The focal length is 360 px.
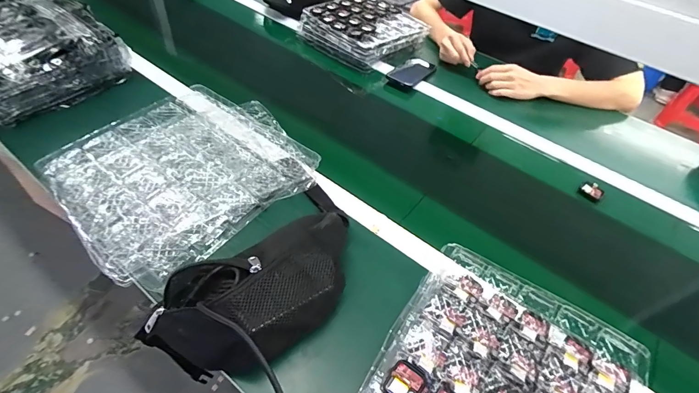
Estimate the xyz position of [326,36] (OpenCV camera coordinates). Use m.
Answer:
(-0.059, -0.420, 0.950)

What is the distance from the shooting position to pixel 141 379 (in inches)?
40.84

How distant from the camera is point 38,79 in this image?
63.2cm

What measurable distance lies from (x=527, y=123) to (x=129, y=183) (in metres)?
0.878

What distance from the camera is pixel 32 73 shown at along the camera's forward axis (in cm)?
62.0

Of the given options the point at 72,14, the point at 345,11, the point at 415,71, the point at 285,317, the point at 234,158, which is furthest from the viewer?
the point at 415,71

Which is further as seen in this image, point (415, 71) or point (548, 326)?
point (415, 71)

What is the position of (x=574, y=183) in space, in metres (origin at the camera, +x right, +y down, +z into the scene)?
(0.467, -0.027, 0.754)

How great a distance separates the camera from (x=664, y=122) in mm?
2171

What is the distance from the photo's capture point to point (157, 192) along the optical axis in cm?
55.4

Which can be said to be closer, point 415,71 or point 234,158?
point 234,158

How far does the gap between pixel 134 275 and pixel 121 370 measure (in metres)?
0.758

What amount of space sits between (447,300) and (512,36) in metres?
1.010

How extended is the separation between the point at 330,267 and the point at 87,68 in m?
0.624

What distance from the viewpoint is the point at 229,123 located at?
67.3cm

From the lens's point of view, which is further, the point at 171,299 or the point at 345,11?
the point at 345,11

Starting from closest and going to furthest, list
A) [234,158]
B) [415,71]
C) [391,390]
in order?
[391,390] < [234,158] < [415,71]

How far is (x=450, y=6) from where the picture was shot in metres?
1.195

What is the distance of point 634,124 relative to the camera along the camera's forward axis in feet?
3.028

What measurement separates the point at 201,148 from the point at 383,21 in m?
0.659

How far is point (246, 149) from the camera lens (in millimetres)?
635

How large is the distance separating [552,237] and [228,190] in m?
0.917

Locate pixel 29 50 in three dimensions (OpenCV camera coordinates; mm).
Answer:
(-549, -251, 621)
